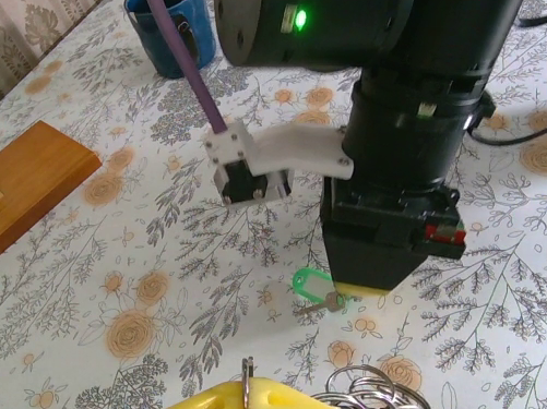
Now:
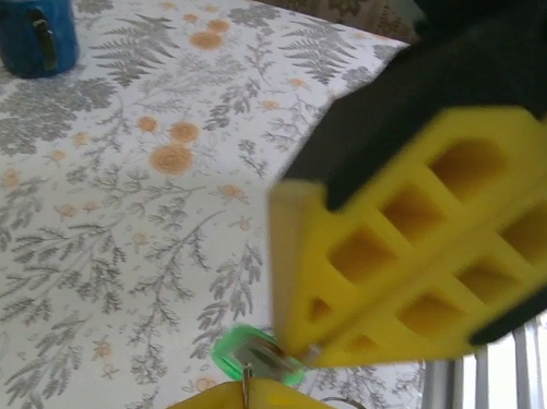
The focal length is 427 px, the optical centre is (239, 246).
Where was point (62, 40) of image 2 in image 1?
[202, 37]
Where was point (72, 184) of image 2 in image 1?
hidden
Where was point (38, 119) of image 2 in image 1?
[189, 110]
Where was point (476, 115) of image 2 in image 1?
out of view
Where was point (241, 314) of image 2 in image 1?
hidden
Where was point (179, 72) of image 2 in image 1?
hidden
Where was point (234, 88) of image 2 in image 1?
hidden
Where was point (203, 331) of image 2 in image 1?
hidden
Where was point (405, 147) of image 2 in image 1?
moved
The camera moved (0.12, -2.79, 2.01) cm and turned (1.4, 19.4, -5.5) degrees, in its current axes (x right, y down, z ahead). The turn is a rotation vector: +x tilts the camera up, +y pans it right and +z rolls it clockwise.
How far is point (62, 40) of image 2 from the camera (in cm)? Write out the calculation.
Same point in image 1: (202, 37)
Lens distortion: small
With the camera's turn undone = (202, 37) rotated by (-1.4, -19.4, 5.5) degrees = (70, 23)
Disparity in y = 23 - 40 = -17 px
Pixels from centre = 23 - 246 = -223 px
Depth = (focal length * move down - pixels from centre * move ahead) / disparity = (427 * (-2.79) - (-223) * 2.01) / (-17) = (-1191.33 - (-448.23)) / (-17) = -743.1 / (-17) = 43.7 cm
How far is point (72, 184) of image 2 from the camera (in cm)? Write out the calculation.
Same point in image 1: hidden, so can't triangulate
Estimated depth ≈ 37.4 cm
